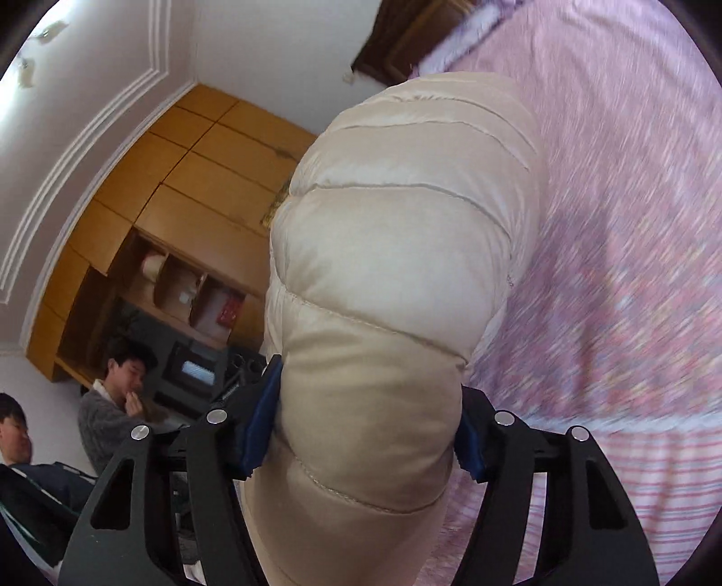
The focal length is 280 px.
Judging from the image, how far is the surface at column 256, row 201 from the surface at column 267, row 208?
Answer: roughly 0.3ft
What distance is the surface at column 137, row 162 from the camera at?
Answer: Somewhere near 5.6ft.
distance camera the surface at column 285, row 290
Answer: Around 0.4ft.
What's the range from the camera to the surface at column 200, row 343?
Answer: I'd estimate 7.2ft.
